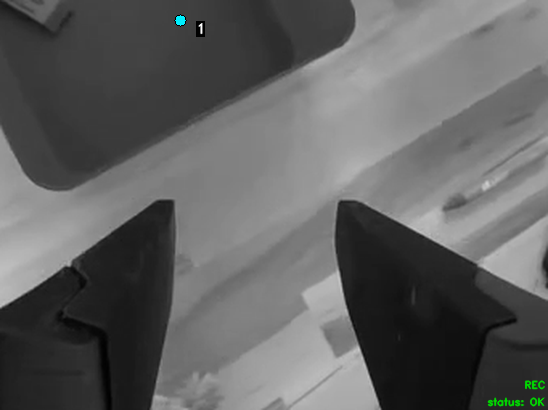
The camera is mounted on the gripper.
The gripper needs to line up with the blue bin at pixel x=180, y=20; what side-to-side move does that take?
Left: 0.034 metres
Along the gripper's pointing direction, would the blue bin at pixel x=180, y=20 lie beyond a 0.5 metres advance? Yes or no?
No
